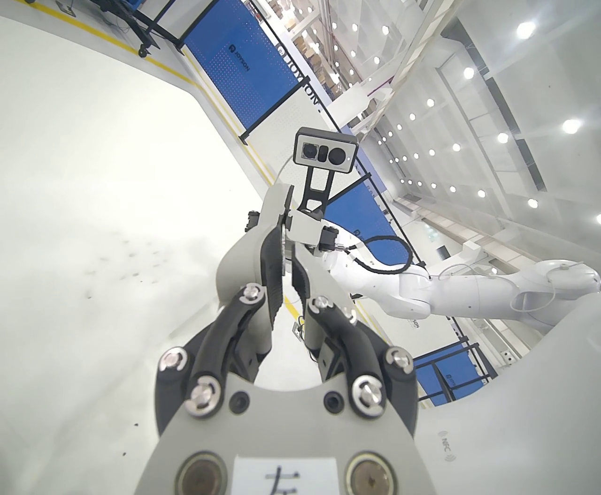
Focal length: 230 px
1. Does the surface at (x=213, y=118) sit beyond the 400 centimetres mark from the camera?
no
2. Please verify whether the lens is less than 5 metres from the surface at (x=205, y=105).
yes
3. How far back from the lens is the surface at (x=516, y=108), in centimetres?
398
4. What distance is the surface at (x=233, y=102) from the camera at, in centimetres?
302
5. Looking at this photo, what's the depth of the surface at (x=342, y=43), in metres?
6.31
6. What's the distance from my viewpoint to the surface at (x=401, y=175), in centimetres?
744
